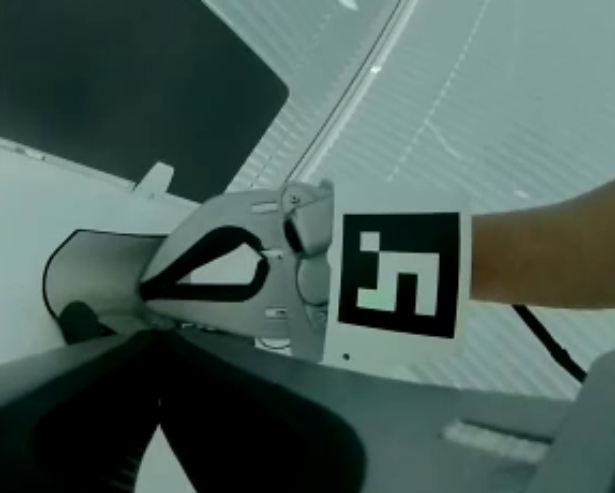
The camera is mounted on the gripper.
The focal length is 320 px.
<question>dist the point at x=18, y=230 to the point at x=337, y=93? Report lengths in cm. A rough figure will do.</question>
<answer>60</answer>
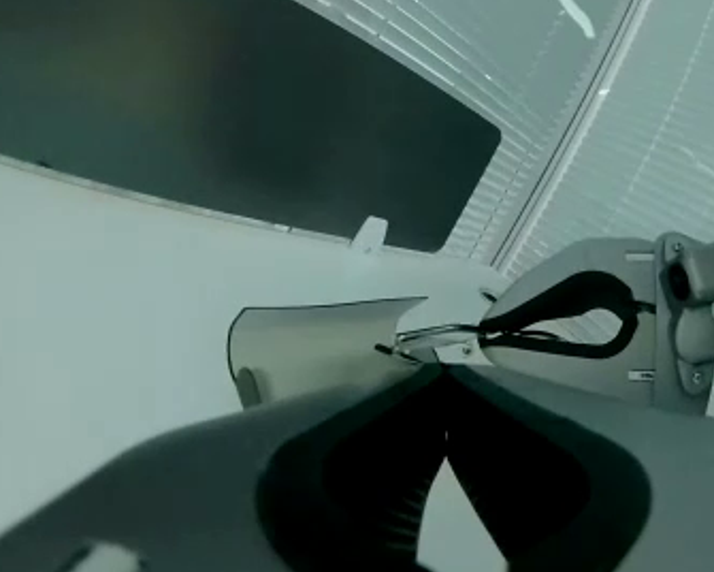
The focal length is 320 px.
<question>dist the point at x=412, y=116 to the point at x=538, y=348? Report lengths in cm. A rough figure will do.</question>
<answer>31</answer>
